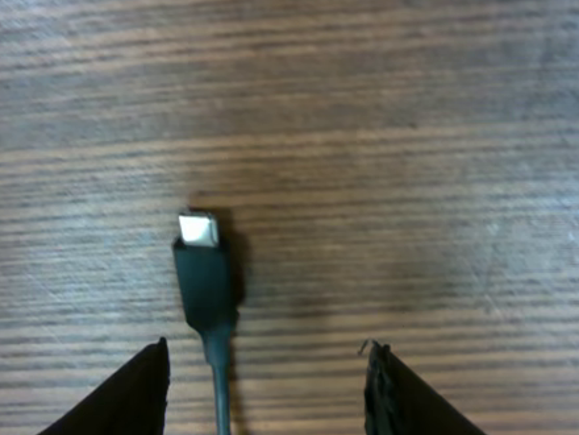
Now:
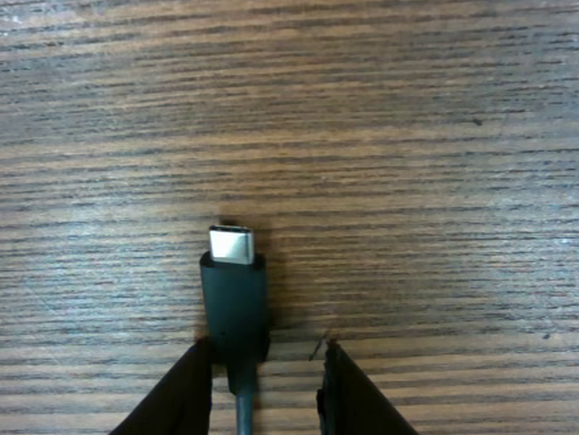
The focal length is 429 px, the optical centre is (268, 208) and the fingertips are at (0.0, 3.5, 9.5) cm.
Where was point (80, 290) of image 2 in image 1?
[76, 276]
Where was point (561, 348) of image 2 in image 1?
[501, 321]
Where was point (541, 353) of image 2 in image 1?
[484, 325]
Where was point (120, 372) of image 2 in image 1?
[113, 348]
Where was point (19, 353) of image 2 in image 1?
[23, 333]
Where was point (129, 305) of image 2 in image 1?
[119, 288]
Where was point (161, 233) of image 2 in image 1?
[145, 225]
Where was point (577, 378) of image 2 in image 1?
[517, 348]
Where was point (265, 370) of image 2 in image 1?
[238, 343]
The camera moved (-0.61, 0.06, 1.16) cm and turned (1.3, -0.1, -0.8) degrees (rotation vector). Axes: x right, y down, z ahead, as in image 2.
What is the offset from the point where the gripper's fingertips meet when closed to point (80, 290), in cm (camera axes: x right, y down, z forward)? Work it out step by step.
Match in image 1: (76, 276)
Lens distortion: small
Without the rotation = (76, 276) rotated by (-1.3, 0.1, 0.8) degrees = (75, 283)
Disparity in y = 283 − 290 = -7 px, too small to triangulate
Estimated depth ≈ 8.6 cm
Right of the camera = (x − centre x) × depth ÷ focal length = (80 − 268) × 8.6 ÷ 429 = -3.8 cm
Down from the camera = (y − centre y) × depth ÷ focal length = (290 − 208) × 8.6 ÷ 429 = 1.6 cm
From the fingertips = (right, down, depth) − fingertips = (-3.8, 1.6, 8.6) − (0.0, 3.5, 9.5) = (-3.8, -1.9, -0.9) cm
Between the fingers? no
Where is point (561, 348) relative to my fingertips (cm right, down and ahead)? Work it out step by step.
Match in image 1: (501, 321)
Lens distortion: small
Without the rotation = (501, 321) rotated by (-1.3, 0.1, 0.8) degrees = (502, 335)
Disparity in x = 502 − 561 = -59 px
Pixels from centre = 502 − 268 = 234 px
Depth = (focal length × move right − pixels from centre × move ahead) ÷ disparity = (429 × (-0.61) − 234 × 1.16) ÷ (-59) = (-261.69 − 271.44) ÷ (-59) = -533.13 ÷ (-59) = 9.0 cm
Right of the camera = (x − centre x) × depth ÷ focal length = (561 − 268) × 9.0 ÷ 429 = 6.1 cm
Down from the camera = (y − centre y) × depth ÷ focal length = (348 − 208) × 9.0 ÷ 429 = 2.9 cm
From the fingertips = (right, down, depth) − fingertips = (6.1, 2.9, 9.0) − (0.0, 3.5, 9.5) = (6.1, -0.6, -0.5) cm
Between the fingers? no
